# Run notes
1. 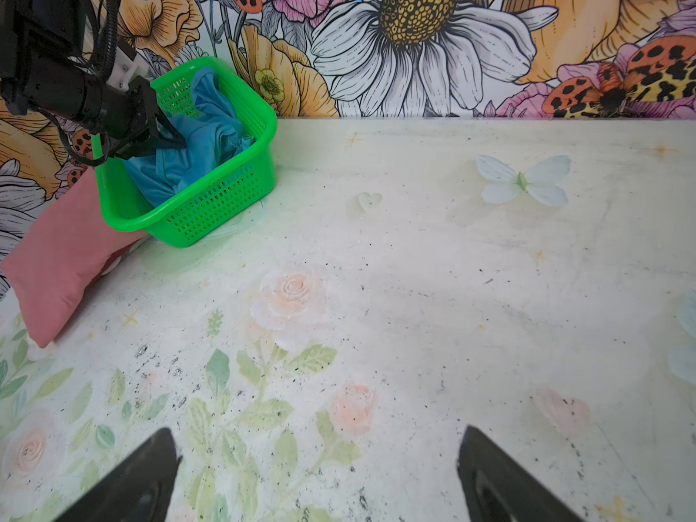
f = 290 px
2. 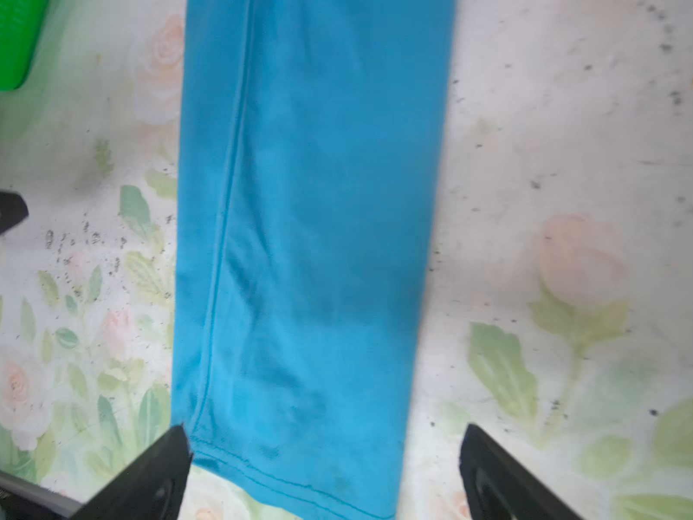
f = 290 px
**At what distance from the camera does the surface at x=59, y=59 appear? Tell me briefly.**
Depth: 26.8 centimeters.

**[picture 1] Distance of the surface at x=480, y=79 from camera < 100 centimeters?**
yes

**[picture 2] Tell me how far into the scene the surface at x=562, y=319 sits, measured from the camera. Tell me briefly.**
Approximately 15.4 centimeters.

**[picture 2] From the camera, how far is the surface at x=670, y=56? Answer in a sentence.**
Its depth is about 14.7 centimeters.

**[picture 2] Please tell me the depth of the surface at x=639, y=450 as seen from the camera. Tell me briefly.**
Close to 14.5 centimeters.

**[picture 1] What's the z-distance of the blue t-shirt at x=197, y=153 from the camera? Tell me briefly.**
45.2 centimeters, roughly.

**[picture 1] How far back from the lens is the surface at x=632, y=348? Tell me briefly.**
Estimated at 27.8 centimeters.

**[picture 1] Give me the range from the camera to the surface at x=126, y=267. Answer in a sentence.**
The camera is 43.7 centimeters from the surface at x=126, y=267.

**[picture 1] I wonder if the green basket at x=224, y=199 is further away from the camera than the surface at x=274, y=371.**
yes

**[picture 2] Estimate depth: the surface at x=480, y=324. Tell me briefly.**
Estimated at 16.4 centimeters.

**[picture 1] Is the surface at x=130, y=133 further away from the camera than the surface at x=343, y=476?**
yes

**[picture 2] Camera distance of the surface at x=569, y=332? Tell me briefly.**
Around 15.3 centimeters.

